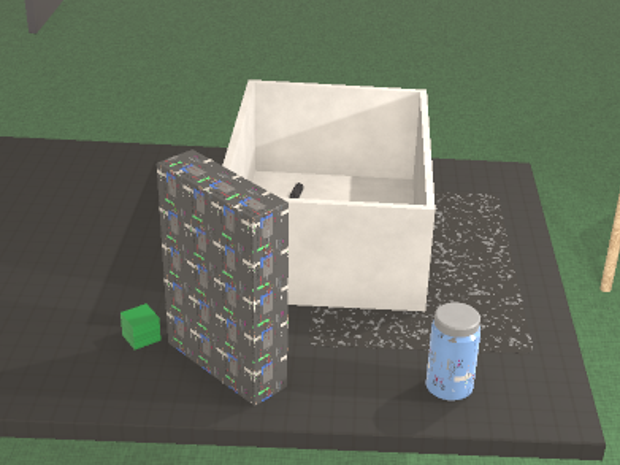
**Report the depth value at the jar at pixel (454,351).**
1.25 m.

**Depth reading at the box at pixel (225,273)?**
1.22 m.

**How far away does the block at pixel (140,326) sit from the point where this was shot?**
1.36 m.

